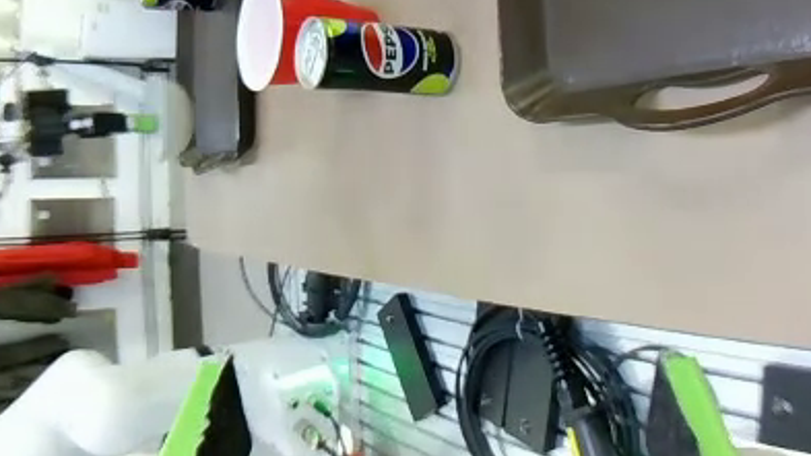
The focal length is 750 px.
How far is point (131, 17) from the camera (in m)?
3.683
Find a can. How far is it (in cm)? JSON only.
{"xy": [337, 52], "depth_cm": 50.7}
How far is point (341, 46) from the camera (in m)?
0.509
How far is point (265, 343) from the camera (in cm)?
104.1
